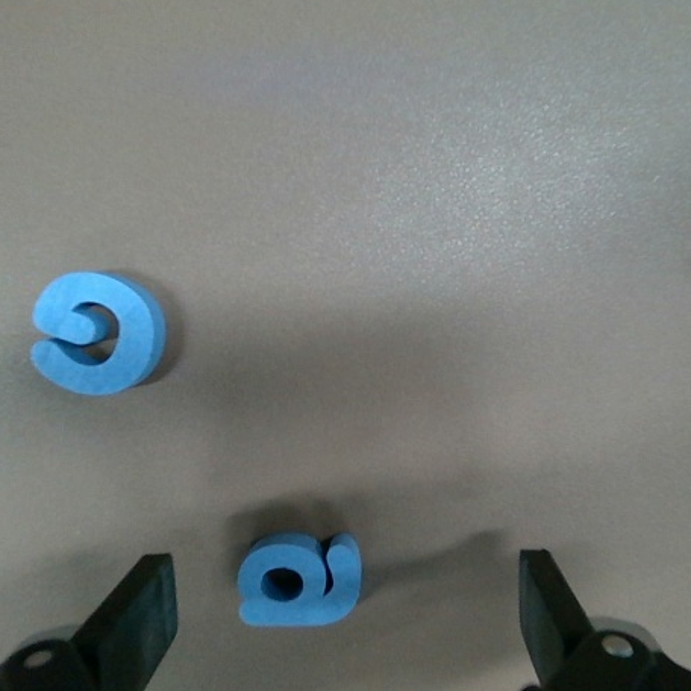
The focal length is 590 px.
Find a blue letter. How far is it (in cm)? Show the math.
Position in the image: (65, 315)
Opposite edges: (97, 273), (97, 394)
Size in the image = 394 − 273 = 121 px
Actual size ≈ 3.1 cm
Distance from the camera = focal length × actual size ÷ size in the image = 590 × 3.1 ÷ 121 = 15.1 cm
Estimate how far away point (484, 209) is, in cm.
15.4
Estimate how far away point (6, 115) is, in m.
0.149
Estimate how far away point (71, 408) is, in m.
0.158
